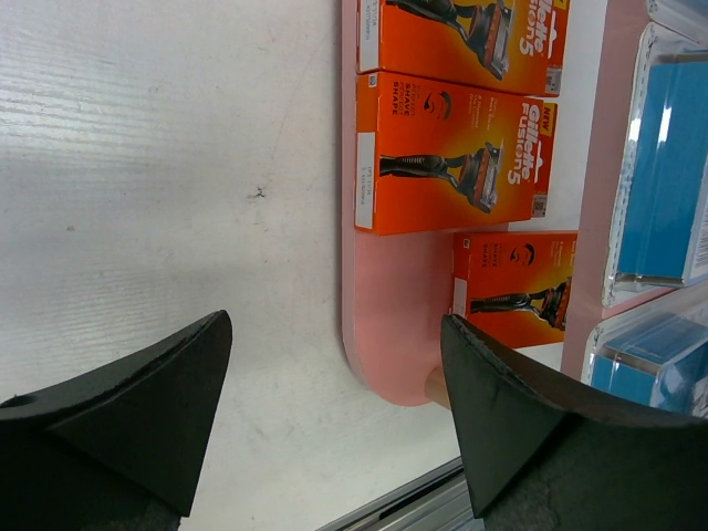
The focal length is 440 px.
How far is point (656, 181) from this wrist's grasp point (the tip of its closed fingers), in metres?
0.125

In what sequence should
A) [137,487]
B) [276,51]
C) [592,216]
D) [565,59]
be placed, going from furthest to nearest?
[565,59] > [276,51] > [592,216] > [137,487]

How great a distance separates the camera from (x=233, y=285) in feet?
0.931

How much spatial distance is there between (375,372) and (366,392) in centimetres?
4.4

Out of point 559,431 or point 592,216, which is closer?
point 559,431

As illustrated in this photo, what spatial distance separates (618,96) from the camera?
15.5cm

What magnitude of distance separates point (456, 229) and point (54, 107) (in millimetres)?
282

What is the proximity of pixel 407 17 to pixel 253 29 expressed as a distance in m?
0.092

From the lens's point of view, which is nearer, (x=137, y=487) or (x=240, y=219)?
(x=137, y=487)

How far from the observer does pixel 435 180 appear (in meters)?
0.303

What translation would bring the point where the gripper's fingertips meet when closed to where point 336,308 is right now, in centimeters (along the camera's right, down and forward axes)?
(-0.6, 1.2, 18.8)

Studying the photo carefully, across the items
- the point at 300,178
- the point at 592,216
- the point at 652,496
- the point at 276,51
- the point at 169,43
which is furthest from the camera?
the point at 300,178

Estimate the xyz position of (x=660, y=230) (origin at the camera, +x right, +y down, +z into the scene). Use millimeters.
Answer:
(113, -14, 157)

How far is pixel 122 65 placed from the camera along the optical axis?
0.222 metres

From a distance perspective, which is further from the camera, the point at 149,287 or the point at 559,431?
the point at 149,287

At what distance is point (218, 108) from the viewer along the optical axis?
0.835 feet

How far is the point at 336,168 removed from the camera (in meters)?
0.312

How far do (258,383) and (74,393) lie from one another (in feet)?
0.782

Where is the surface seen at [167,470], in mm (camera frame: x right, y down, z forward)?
(-42, 46, 99)

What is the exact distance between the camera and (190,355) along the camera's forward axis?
0.112 meters

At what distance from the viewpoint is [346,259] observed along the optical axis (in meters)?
0.312

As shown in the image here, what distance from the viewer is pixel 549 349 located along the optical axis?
556 millimetres

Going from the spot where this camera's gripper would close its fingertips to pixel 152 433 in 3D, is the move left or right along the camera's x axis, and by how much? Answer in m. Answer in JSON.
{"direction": "left", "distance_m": 0.037}

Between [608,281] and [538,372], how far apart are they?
98 millimetres

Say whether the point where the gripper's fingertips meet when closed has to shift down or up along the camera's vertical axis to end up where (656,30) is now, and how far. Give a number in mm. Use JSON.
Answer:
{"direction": "up", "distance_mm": 100}

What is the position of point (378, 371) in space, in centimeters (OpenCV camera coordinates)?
(2.1, 7.9, 34.3)

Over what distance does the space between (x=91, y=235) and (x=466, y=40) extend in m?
0.264
